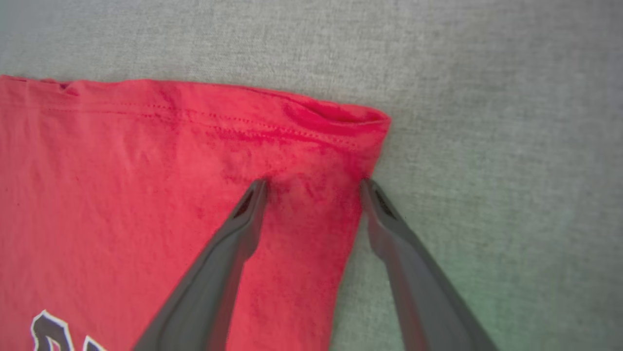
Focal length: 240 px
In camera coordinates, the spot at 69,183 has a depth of 134 millimeters.
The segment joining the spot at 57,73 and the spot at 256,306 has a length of 204 millimeters.
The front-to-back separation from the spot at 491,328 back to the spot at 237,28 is 28 millimeters.
